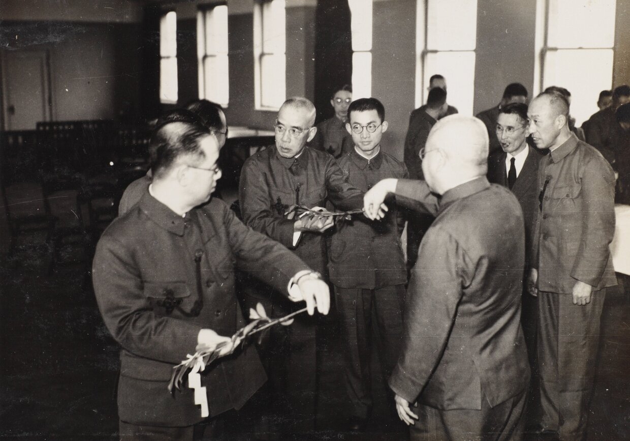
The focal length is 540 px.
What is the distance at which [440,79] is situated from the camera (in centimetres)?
615

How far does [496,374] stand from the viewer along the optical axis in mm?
1838

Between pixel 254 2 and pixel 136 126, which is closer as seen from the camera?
pixel 254 2

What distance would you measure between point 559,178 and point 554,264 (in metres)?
0.46

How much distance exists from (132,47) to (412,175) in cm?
377

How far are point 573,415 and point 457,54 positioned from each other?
5666 millimetres

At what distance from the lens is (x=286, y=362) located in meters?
3.11

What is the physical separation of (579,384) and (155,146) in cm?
242

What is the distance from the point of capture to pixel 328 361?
12.1 feet

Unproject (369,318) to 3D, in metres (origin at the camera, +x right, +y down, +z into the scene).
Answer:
(0.32, 0.57, 3.17)

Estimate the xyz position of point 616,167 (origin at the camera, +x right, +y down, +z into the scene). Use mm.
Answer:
(2335, -409, 4188)

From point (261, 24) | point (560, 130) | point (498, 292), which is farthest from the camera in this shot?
point (261, 24)

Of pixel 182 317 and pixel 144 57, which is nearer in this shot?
pixel 182 317

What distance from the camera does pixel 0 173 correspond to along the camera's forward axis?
173 inches

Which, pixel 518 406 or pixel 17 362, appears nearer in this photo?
pixel 518 406

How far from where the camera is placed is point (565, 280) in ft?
9.21

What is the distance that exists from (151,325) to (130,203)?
81 cm

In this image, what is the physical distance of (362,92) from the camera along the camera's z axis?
769cm

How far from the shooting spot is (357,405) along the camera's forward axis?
9.84ft

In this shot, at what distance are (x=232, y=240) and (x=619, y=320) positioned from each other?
10.8 ft

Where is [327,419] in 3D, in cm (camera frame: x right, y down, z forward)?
(7, 111, 302)

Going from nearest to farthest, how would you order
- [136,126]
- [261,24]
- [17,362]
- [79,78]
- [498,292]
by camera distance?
1. [498,292]
2. [17,362]
3. [261,24]
4. [136,126]
5. [79,78]

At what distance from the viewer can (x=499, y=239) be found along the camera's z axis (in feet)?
5.88
